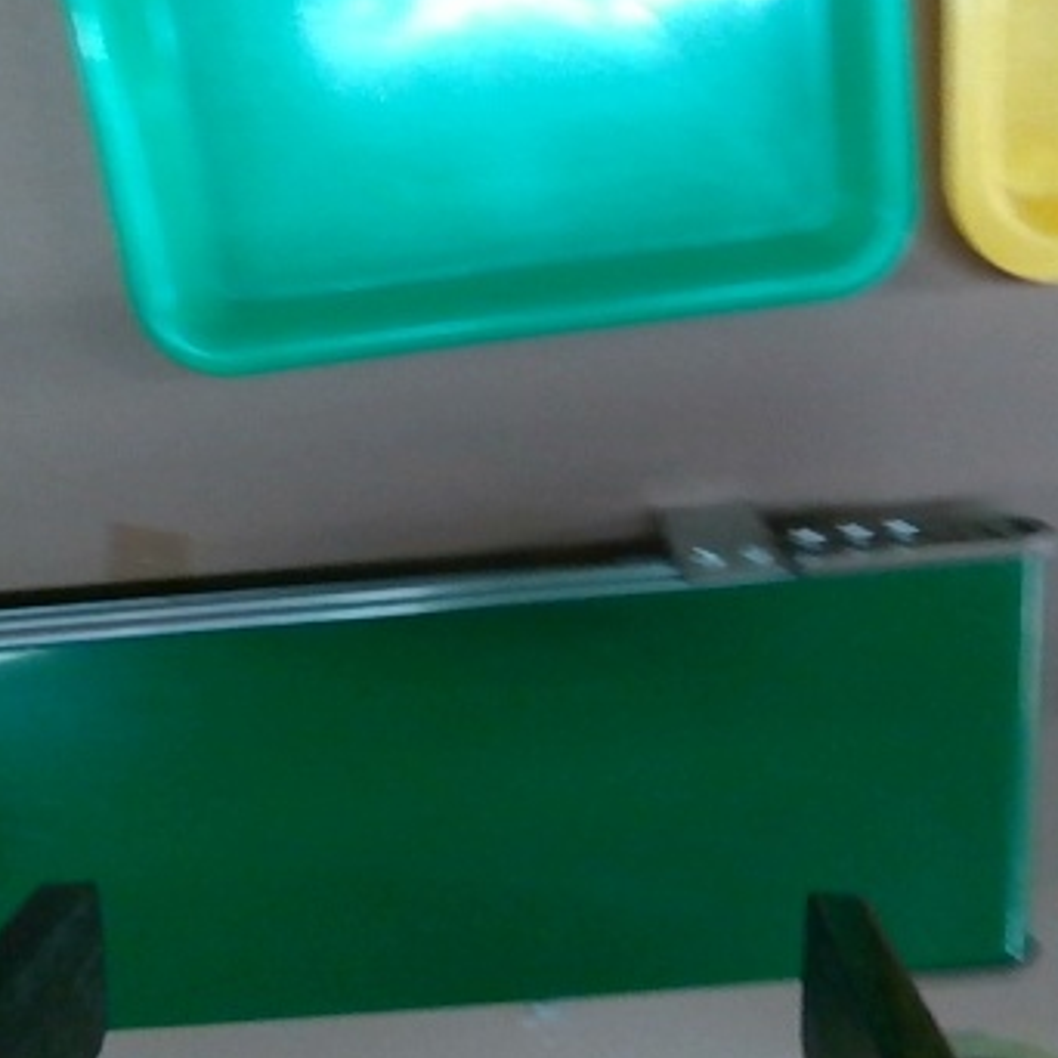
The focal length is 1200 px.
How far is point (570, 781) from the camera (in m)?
0.39
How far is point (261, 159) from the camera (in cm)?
39.5
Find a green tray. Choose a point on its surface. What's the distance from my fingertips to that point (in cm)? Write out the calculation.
Where the fingertips would meet: at (464, 924), depth ≈ 16.4 cm
Green tray: at (477, 35), depth ≈ 38.3 cm
Forward = object depth - fingertip depth = 38.3 - 16.4 = 21.9 cm
Right of the fingertips ≈ -1.0 cm
Down from the fingertips ≈ -20.5 cm
Total distance = √(forward² + right² + down²) = √(21.9² + (-1.0)² + (-20.5)²) = 30.0 cm
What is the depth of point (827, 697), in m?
0.38
